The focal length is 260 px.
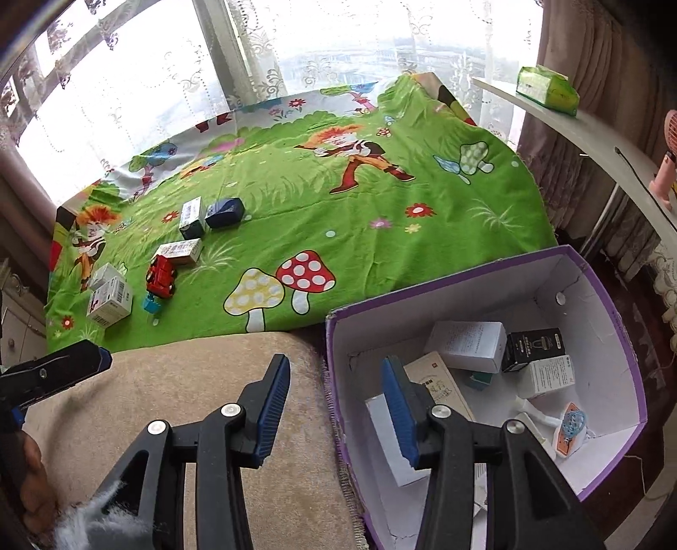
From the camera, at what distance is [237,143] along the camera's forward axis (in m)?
0.522

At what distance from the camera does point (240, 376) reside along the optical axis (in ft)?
0.536

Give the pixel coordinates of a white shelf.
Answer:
(593, 131)

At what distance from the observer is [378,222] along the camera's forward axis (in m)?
0.277

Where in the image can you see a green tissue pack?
(548, 89)

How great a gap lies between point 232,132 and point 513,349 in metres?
0.734

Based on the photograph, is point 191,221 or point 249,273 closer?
point 249,273

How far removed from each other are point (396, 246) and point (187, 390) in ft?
0.729

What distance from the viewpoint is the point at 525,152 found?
0.627m

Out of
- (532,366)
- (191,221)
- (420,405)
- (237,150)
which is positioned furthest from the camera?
(237,150)

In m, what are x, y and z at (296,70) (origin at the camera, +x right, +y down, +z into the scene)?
(-0.097, -0.581, 0.493)

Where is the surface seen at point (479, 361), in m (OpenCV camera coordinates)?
(0.143, 0.067, 0.221)

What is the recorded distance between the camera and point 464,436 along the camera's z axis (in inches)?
2.43

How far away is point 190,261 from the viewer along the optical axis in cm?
29.0

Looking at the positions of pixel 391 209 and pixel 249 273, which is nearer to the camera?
pixel 249 273

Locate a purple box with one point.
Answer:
(609, 305)

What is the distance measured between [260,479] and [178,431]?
0.069 meters

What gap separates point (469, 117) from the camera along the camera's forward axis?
0.287 metres

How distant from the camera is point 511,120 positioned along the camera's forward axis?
630 mm

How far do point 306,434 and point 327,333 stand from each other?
0.082 metres
